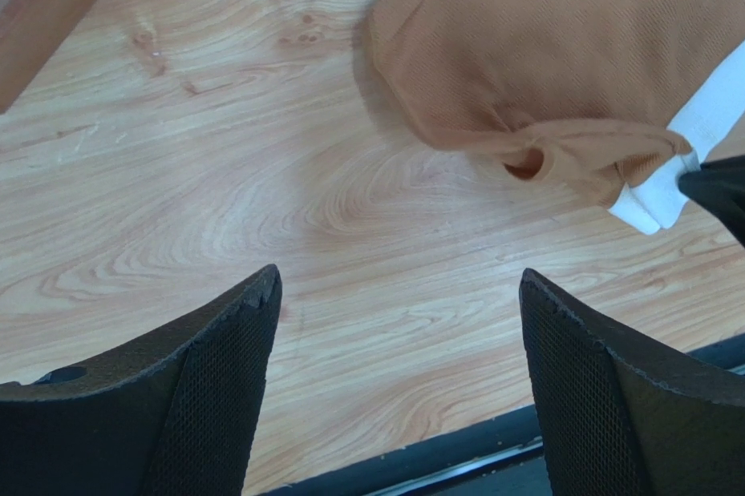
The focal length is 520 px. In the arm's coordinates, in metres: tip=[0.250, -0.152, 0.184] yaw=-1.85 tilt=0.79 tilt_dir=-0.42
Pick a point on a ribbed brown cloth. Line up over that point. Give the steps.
Ribbed brown cloth: at (556, 26)
Going straight down, the gripper lands at: (361, 215)
Gap right in the picture ≈ 0.122 m
Gap up in the picture ≈ 0.119 m
Picture right, in the arm's axes = (cos(yaw), sin(yaw)) = (cos(-1.85), sin(-1.85)) = (-0.276, -0.961)
Picture up, in the arm's axes = (-sin(yaw), cos(yaw)) = (0.961, -0.276)
Move = gap right × picture right + gap up × picture up = 0.122 × (-0.276, -0.961) + 0.119 × (0.961, -0.276) = (0.081, -0.150) m
New position = tip + move = (0.250, -0.152) + (0.081, -0.150) = (0.331, -0.302) m
Distance to move = √(0.081² + (-0.150)²) = 0.170 m
Lined up to begin with (within 0.02 m)? 0.170 ≥ 0.02, so no
